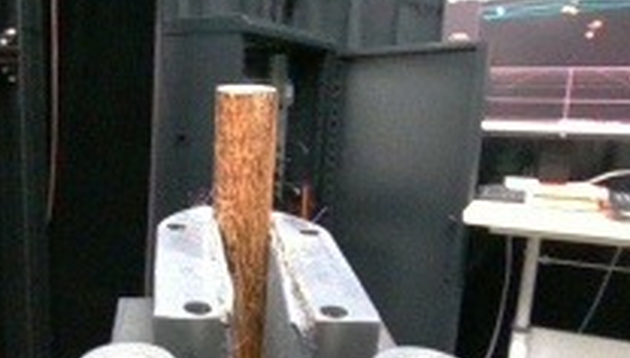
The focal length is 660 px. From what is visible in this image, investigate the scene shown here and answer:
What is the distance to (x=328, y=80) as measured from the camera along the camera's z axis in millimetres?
2040

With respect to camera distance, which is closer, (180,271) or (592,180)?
(180,271)

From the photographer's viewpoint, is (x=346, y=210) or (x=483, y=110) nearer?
(x=483, y=110)

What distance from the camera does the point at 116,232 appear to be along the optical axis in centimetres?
145.1

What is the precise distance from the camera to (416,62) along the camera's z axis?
1773 millimetres

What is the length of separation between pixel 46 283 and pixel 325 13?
3.935 feet

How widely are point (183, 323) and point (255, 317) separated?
0.027 metres

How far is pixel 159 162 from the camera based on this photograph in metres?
1.448

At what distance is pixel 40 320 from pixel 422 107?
1.073 m

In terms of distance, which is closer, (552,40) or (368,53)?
(552,40)

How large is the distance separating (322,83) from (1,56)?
38.90 inches

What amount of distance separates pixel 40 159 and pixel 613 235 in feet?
3.887

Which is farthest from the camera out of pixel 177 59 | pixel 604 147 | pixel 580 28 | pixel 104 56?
pixel 604 147

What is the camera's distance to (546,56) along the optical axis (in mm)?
1742

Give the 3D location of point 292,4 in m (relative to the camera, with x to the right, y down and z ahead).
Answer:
(-0.083, -0.549, 2.177)

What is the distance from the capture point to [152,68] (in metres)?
1.380

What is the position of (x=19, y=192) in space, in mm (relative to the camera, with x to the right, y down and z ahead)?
(-661, 26, 1393)

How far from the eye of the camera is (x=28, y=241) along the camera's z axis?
4.643ft

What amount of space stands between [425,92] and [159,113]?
27.03 inches

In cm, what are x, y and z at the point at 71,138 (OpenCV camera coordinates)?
(-55.4, -9.7, 144.5)

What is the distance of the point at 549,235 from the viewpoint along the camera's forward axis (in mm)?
1410

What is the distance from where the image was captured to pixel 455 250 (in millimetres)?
1634

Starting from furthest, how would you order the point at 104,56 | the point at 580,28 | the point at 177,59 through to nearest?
1. the point at 580,28
2. the point at 177,59
3. the point at 104,56
